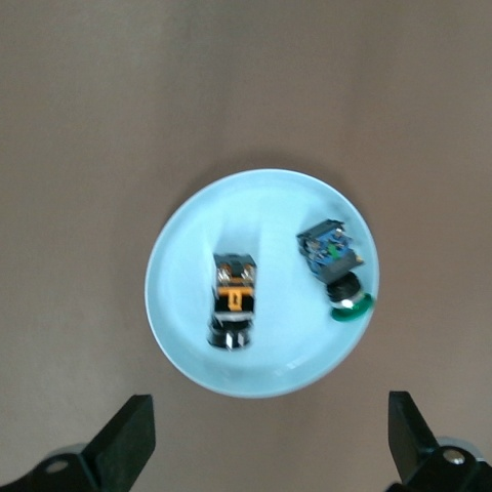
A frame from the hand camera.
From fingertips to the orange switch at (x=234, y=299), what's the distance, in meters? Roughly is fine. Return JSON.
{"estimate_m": 0.13}
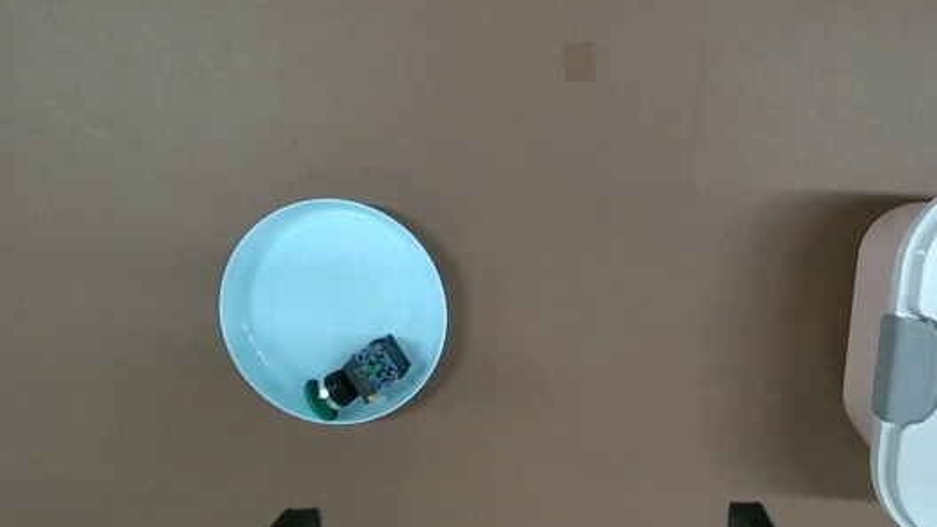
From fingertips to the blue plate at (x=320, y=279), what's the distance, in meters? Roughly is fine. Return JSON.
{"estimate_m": 0.45}
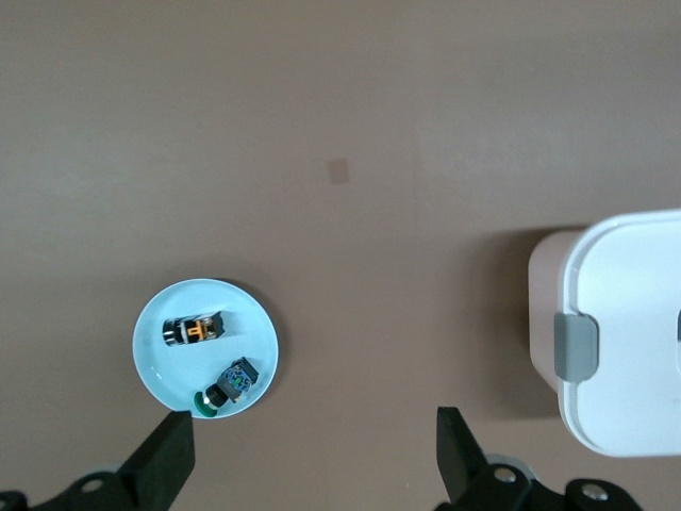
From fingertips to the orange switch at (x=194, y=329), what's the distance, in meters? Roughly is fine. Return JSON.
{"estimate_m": 0.38}
